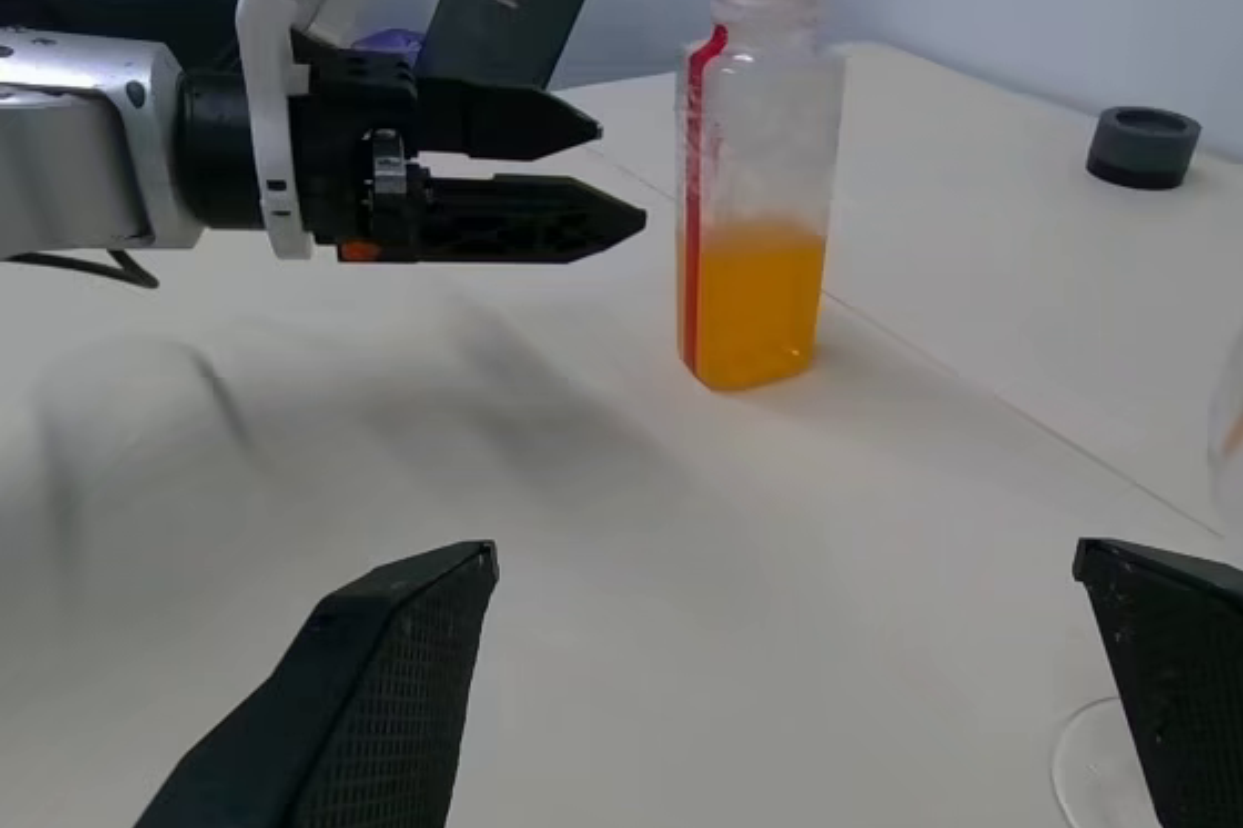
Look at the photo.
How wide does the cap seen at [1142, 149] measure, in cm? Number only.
6.2
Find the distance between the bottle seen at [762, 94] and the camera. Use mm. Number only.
306
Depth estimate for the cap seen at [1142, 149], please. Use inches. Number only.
22.5
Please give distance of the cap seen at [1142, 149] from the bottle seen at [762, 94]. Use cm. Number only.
38.8
